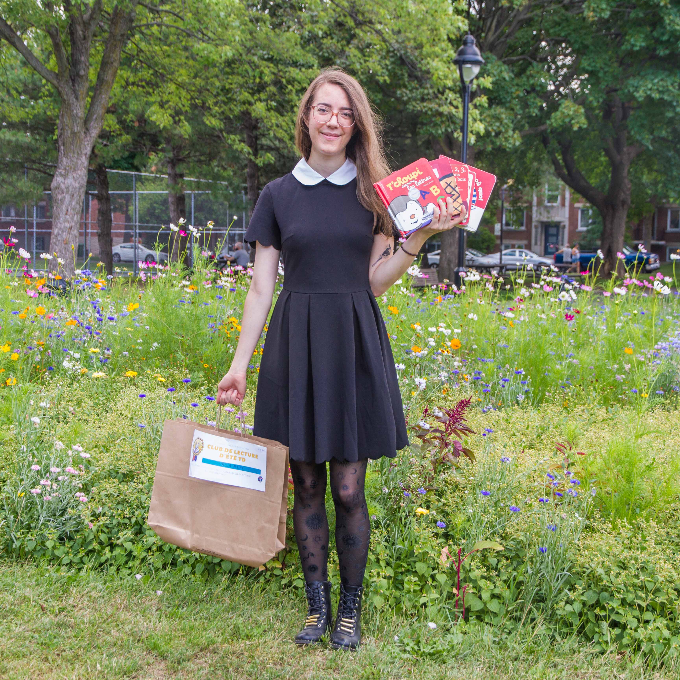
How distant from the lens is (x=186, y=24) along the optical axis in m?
11.2

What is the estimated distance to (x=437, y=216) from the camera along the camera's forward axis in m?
2.13

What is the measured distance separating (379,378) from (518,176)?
73.1 feet

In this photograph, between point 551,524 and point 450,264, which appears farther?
point 450,264

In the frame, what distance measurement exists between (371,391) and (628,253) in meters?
29.7

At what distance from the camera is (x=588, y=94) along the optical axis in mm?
15227

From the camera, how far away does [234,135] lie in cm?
1413

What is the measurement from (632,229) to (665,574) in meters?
45.9

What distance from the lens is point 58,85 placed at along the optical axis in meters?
10.5

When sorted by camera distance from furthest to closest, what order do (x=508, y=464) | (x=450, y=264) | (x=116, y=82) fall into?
(x=450, y=264)
(x=116, y=82)
(x=508, y=464)

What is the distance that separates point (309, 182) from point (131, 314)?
128 inches

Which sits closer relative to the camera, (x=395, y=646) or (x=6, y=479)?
(x=395, y=646)

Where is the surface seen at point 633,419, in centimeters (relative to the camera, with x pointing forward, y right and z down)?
(364, 170, 46)

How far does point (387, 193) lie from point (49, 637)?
6.53 feet

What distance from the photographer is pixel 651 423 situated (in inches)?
137

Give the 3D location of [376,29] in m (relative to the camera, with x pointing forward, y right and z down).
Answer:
(12.19, 0.71, -6.03)

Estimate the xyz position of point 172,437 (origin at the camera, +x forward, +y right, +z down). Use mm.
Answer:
(2328, -621, 362)

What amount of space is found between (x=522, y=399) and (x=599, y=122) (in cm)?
1663

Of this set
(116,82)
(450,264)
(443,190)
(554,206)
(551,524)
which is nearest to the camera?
(443,190)

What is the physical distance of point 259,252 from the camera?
7.70 ft

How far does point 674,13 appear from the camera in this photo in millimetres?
13750

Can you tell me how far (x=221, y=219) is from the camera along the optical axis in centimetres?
2233

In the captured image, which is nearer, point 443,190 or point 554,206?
point 443,190
